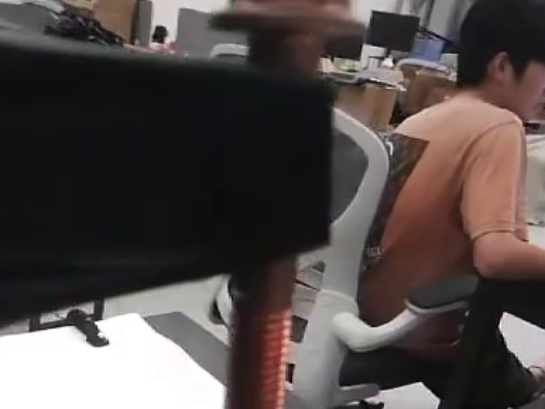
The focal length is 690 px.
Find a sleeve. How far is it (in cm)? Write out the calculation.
Pixel: (492, 167)
Edges: (462, 179), (519, 182)
Size in pixels = sqrt((519 - 462)^2 + (182 - 179)^2) = 57 px
Actual size: about 11.2 cm
Depth = focal length * actual size / size in pixels = 690 * 11.2 / 57 = 135.6 cm
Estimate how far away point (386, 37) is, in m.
5.679
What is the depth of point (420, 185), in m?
1.494
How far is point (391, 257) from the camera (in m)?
1.537
